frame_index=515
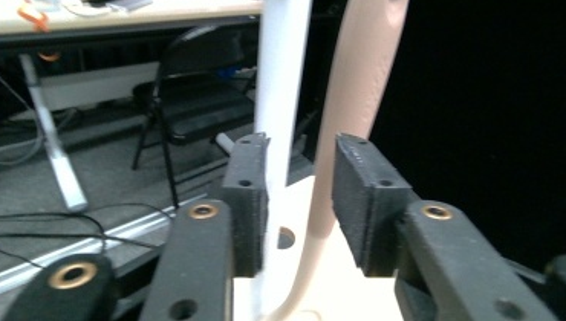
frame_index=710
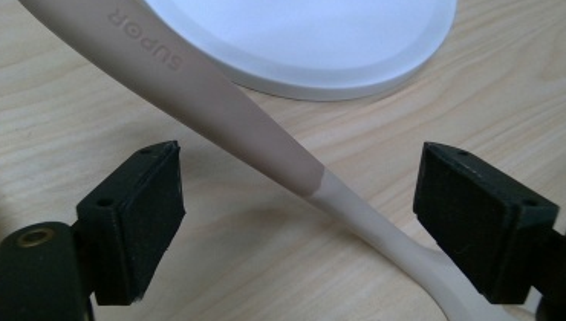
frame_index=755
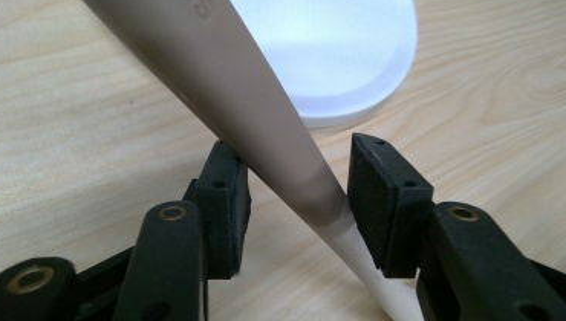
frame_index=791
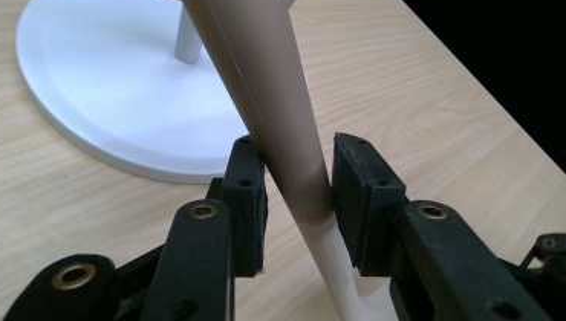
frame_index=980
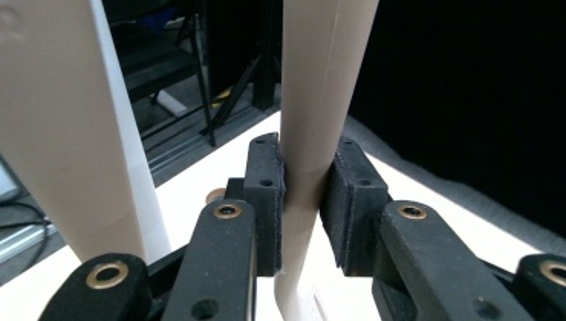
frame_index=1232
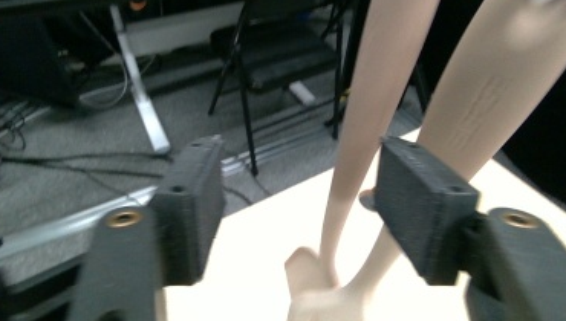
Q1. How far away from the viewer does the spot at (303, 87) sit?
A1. 1.74 m

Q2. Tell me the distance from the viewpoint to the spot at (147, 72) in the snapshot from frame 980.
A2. 1.09 m

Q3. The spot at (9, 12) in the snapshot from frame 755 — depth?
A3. 0.14 m

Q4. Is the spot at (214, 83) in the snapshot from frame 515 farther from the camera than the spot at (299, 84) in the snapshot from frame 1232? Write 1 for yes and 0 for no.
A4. 0

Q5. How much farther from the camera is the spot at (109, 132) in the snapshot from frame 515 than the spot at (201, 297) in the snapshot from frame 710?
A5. 1.63 m

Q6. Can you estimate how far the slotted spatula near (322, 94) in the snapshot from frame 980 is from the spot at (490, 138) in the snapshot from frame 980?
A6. 1.26 m

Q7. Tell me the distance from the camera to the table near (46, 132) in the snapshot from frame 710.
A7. 0.14 m

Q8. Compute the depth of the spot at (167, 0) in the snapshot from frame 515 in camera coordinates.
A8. 1.19 m

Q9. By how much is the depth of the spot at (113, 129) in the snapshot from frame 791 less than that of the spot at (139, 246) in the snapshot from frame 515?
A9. 1.03 m

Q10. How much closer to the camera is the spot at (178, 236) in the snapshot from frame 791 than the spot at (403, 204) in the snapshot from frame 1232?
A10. 0.03 m

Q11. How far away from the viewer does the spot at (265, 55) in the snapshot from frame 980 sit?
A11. 1.49 m

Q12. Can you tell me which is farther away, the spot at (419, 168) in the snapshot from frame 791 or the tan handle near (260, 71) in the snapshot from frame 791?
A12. The spot at (419, 168) in the snapshot from frame 791

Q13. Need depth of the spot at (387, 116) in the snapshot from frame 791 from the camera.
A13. 0.35 m

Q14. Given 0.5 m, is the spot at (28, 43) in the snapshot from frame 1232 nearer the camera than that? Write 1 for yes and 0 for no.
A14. 0

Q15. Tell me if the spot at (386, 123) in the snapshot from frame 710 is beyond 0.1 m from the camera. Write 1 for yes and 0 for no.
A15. 1

